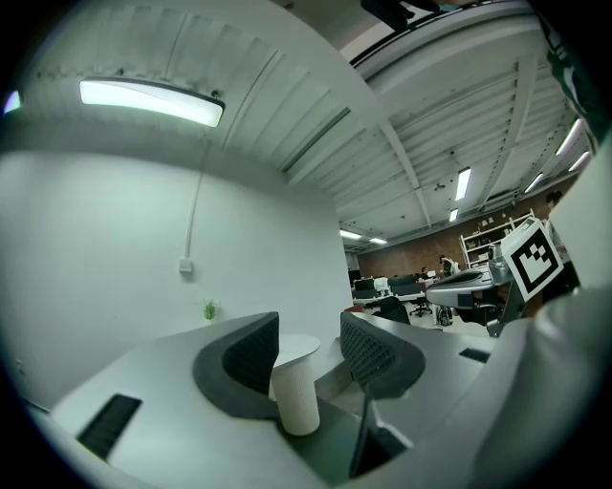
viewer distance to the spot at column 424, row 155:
160 centimeters
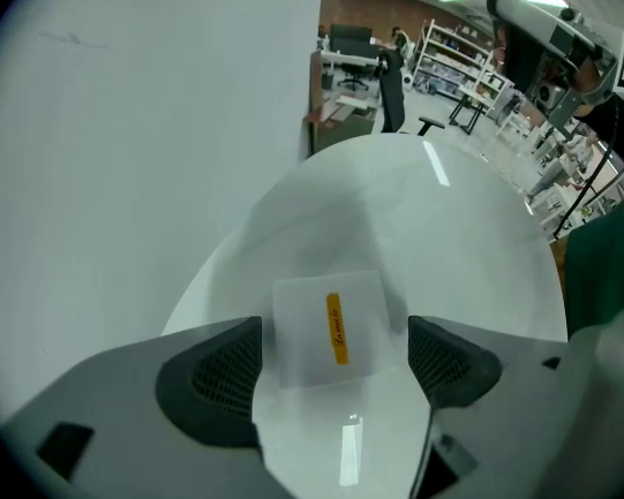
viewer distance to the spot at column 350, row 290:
10 centimeters
